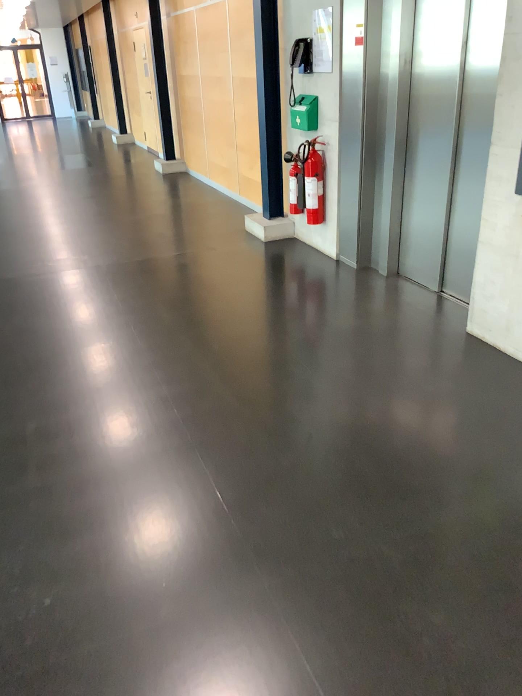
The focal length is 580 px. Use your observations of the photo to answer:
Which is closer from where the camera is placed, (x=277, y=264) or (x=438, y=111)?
(x=438, y=111)

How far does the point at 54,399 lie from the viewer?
2.93 metres

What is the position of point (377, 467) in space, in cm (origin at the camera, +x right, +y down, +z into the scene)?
(47, 51, 233)

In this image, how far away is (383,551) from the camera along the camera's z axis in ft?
6.35

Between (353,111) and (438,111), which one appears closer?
(438,111)

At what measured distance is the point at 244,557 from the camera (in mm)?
1943

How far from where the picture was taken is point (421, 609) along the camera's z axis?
173cm

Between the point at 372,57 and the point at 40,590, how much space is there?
3.67 metres

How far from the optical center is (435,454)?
239 centimetres

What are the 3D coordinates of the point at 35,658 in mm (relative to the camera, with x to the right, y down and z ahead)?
(-637, 901, 1646)

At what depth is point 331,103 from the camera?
4.35m

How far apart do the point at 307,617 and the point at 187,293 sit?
2802 millimetres

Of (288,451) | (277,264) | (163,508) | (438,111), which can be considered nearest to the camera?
(163,508)

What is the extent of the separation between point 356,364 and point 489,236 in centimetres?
97

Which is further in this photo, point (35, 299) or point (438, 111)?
point (35, 299)

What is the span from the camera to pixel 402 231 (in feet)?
13.8

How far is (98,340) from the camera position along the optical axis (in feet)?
11.6

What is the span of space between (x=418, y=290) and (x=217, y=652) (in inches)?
118

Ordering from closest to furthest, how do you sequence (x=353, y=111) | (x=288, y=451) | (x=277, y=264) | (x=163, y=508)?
(x=163, y=508) < (x=288, y=451) < (x=353, y=111) < (x=277, y=264)

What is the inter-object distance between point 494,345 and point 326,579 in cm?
187

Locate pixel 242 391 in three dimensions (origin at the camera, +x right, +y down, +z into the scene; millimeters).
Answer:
(-90, 259, 2934)

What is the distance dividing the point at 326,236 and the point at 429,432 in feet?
8.16

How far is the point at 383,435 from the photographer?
254cm
